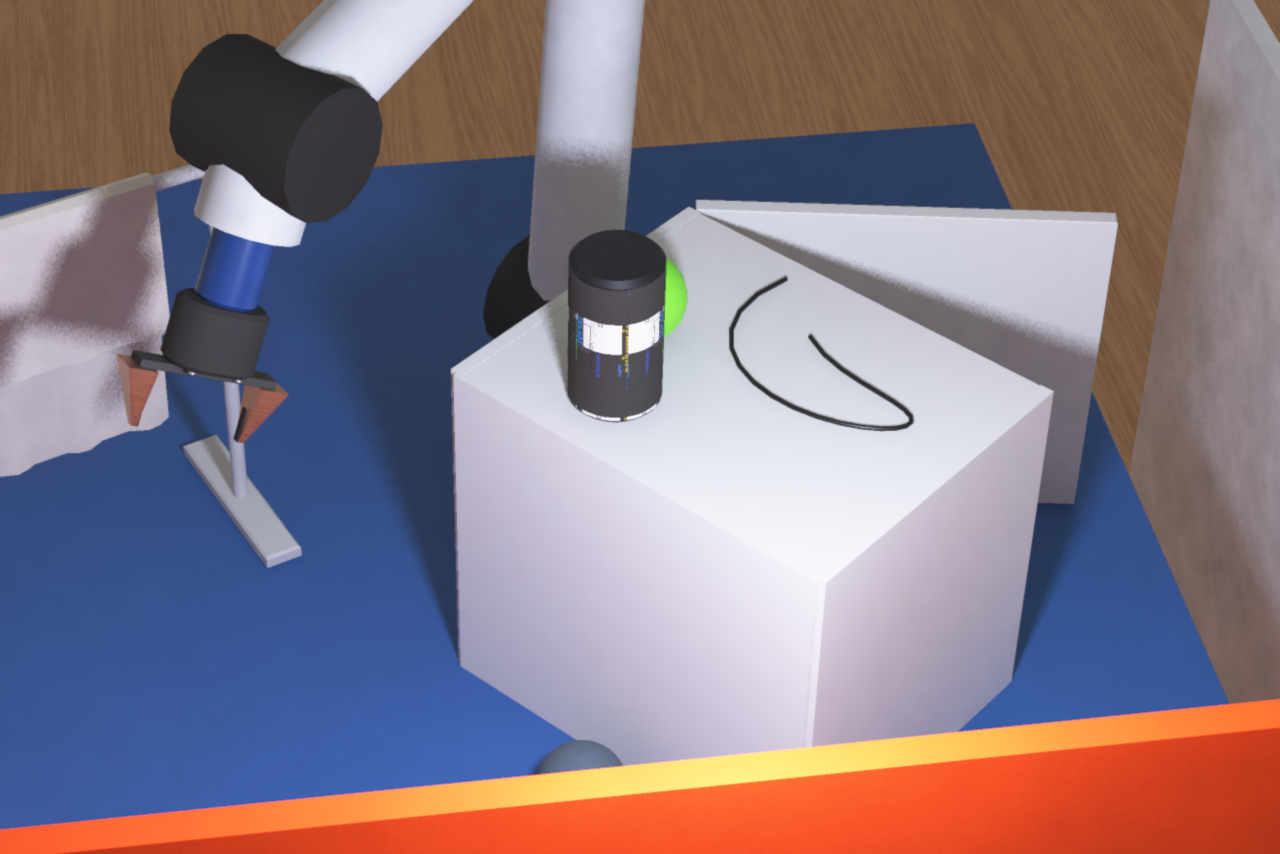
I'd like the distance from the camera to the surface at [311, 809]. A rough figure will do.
Around 148 centimeters
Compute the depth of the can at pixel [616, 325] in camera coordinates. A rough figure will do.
Around 194 centimeters
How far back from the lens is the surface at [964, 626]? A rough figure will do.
Around 210 centimeters
